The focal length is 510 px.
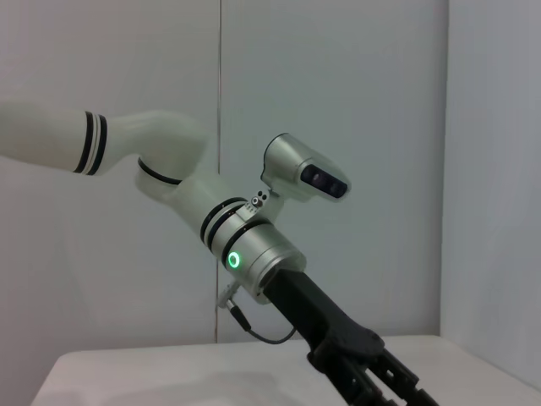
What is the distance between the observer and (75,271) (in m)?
0.698

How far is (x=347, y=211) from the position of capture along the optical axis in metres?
0.782

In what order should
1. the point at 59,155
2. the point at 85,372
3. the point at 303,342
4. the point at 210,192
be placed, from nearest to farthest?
the point at 59,155, the point at 210,192, the point at 85,372, the point at 303,342

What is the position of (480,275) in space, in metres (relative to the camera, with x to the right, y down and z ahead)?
(0.291, 0.101, 0.735)

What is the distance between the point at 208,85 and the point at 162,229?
0.213 m

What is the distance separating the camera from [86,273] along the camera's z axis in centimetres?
70.1

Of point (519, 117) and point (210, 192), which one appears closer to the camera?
point (210, 192)

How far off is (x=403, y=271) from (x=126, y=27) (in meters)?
0.542

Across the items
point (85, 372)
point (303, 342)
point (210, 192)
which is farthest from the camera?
point (303, 342)

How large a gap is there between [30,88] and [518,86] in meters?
0.628

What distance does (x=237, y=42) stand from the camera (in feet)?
2.381

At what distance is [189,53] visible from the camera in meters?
0.711

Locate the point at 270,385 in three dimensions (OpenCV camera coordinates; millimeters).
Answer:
(-7, 211, 602)

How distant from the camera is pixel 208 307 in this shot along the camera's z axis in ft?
2.433

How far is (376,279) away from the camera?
80.2cm

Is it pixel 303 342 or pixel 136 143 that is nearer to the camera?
pixel 136 143

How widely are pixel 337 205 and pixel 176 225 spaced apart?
0.243 meters

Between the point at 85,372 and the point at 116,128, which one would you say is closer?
the point at 116,128

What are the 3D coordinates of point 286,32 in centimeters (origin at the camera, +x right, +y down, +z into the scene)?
(1.4, -24.8, 74.1)

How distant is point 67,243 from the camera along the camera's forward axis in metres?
0.694

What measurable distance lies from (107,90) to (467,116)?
511 mm

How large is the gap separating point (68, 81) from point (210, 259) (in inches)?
11.99

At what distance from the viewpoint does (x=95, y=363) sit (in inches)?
25.35
